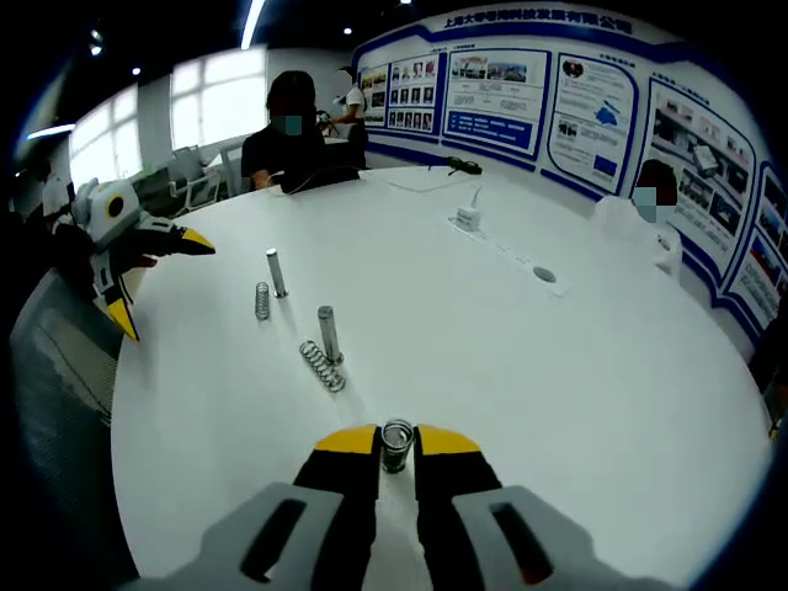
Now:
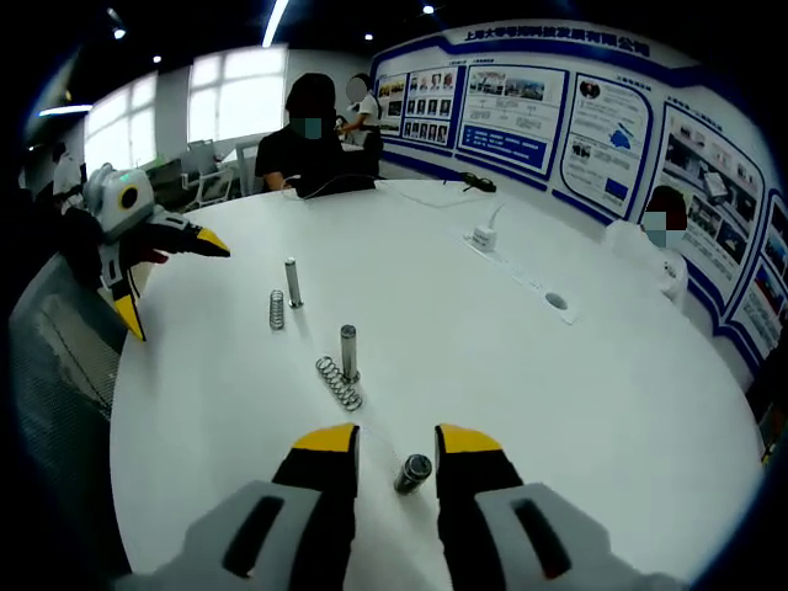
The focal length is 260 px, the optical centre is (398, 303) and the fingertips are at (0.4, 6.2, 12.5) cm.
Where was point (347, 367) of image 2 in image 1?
[329, 349]
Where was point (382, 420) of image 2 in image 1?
[365, 398]
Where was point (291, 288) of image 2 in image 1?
[275, 279]
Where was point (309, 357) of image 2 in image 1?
[294, 344]
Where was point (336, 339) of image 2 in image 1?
[316, 322]
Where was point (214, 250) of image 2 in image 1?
[200, 249]
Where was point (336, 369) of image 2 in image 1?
[319, 352]
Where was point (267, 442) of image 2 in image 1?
[266, 438]
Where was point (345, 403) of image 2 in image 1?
[328, 384]
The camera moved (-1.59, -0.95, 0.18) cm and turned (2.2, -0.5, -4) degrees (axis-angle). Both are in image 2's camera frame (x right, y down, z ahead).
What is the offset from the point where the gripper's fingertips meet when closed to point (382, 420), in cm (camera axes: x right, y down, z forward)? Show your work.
In image 1: (365, 398)
Lens distortion: small
With the camera's turn undone = (365, 398) rotated by (-2.2, 0.5, 4) degrees = (360, 407)
Shift in x = 360 − 382 = -22 px
Pixels from centre = 360 − 398 = -38 px
Depth = (focal length × move right − pixels from centre × move ahead) / shift = (260 × (-1.59) − (-38) × 0.18) / (-22) = (-413.4 − (-6.84)) / (-22) = -406.56 / (-22) = 18.5 cm
Right of the camera ≈ -1.2 cm
Down from the camera ≈ 8.9 cm
From the fingertips = (right, down, depth) − fingertips = (-1.2, 8.9, 18.5) − (0.4, 6.2, 12.5) = (-1.6, 2.7, 6.0) cm
Between the fingers? no
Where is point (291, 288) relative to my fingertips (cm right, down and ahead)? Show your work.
In image 1: (275, 279)
Lens distortion: too large to triangulate
Depth ≈ 26.2 cm
Right of the camera ≈ -11.5 cm
Down from the camera ≈ -1.6 cm
From the fingertips = (right, down, depth) − fingertips = (-11.5, -1.6, 26.2) − (0.4, 6.2, 12.5) = (-11.9, -7.8, 13.7) cm
Between the fingers? no
